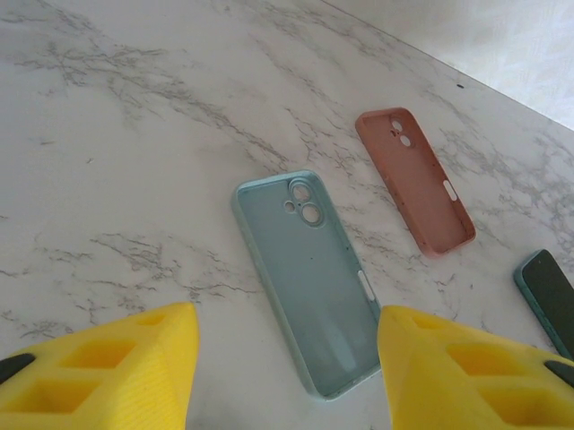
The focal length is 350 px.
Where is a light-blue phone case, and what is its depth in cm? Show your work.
Location: (309, 278)
Opposite edges: (273, 177), (357, 384)
Size in the image = √((357 - 273)² + (384 - 177)²) = 223 px
True size ≈ 15.3 cm
Distance = focal length × true size / size in the image = 350 × 15.3 / 223 = 24.0 cm
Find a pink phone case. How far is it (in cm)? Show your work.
Location: (413, 179)
Opposite edges: (378, 110), (453, 249)
Size in the image = √((453 - 378)² + (249 - 110)²) = 158 px
True size ≈ 15.2 cm
Distance = focal length × true size / size in the image = 350 × 15.2 / 158 = 33.7 cm
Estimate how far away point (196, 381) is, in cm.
18.8
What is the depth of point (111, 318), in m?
0.183
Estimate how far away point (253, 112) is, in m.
0.285
